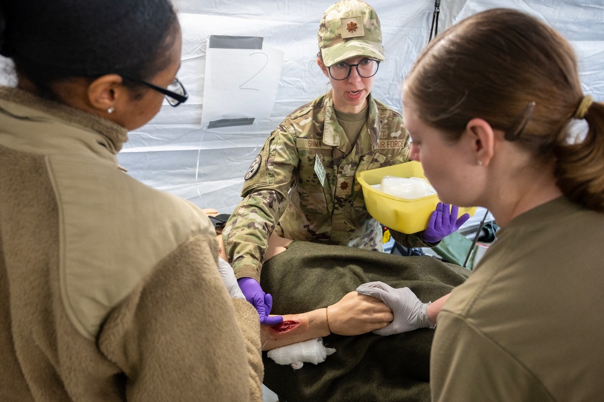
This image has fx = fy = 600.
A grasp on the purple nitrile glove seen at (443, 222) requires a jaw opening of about 0.1 metres.
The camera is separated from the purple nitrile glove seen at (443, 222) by 2.0 metres.
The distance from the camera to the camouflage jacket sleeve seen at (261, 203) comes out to 1.9 metres.
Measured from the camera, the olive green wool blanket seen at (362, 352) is 1.6 metres away.
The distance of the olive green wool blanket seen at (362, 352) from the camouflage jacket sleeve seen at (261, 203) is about 0.6 metres.
